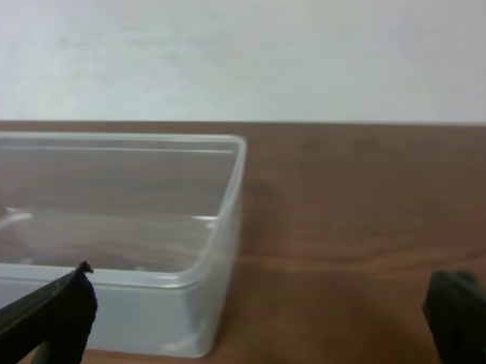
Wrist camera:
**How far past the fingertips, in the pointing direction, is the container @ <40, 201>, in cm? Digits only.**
27.9

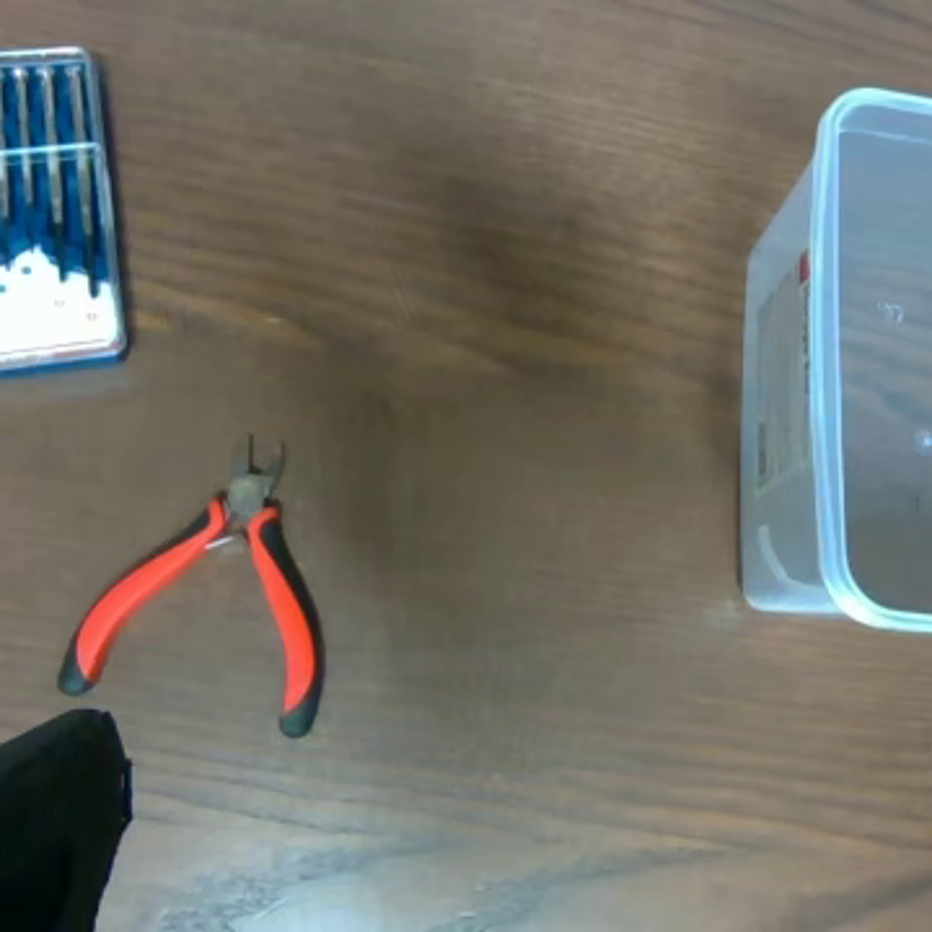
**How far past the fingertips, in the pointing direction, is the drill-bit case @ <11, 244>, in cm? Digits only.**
25.5

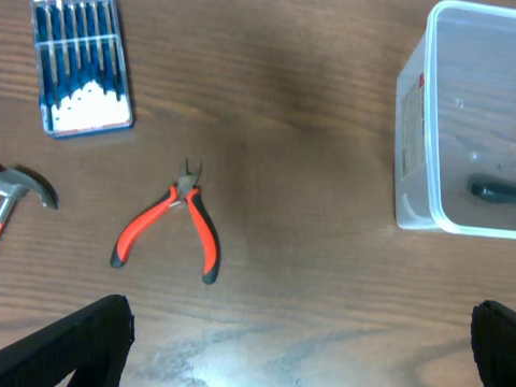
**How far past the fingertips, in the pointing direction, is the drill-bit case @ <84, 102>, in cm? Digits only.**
24.5

